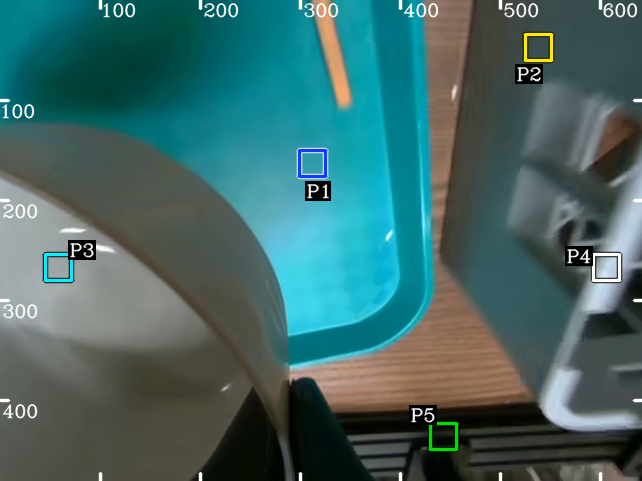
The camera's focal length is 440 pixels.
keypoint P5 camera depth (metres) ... 0.336
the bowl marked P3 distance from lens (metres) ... 0.118
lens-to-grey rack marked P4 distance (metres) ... 0.138
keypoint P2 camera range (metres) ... 0.153
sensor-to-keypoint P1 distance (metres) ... 0.215
